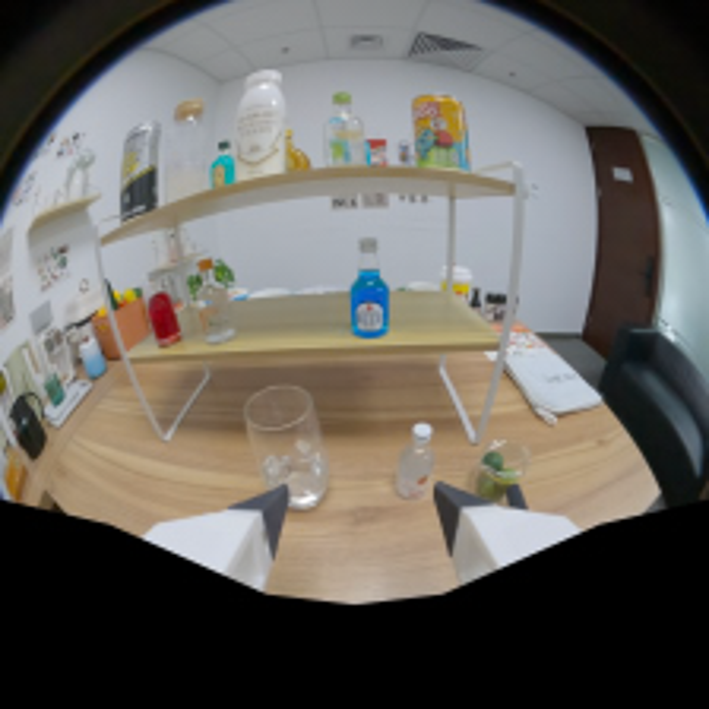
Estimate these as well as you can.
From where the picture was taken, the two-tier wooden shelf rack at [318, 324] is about 12.8 in away.
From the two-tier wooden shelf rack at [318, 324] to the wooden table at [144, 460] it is 13.8 in.
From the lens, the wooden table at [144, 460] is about 12.3 in away.
